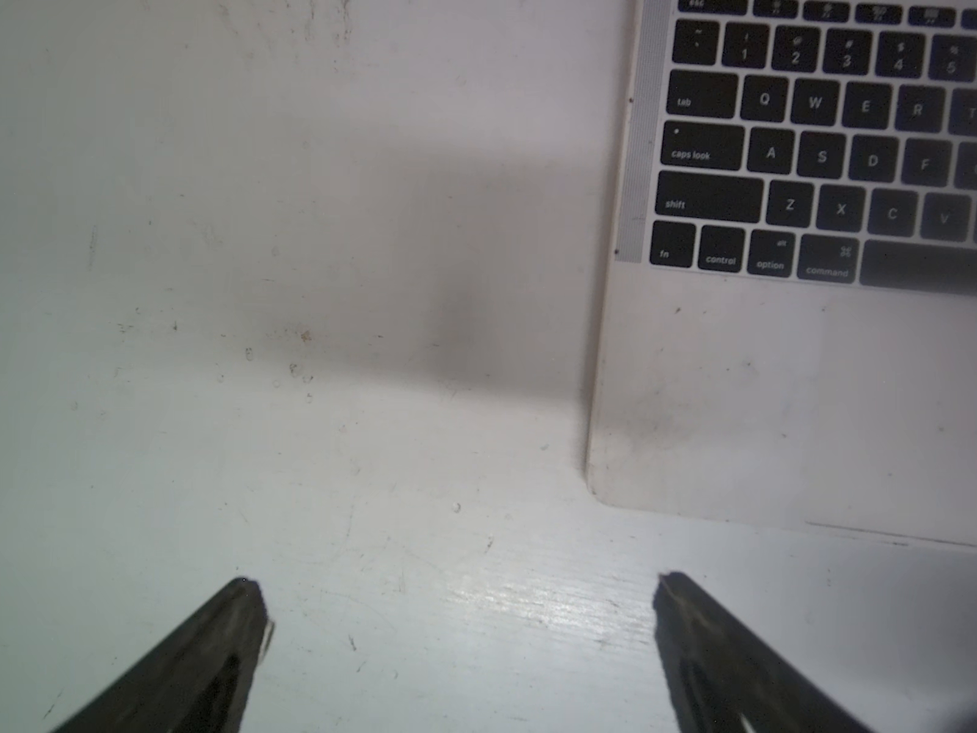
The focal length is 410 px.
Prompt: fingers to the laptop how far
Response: approx 16.7 centimetres

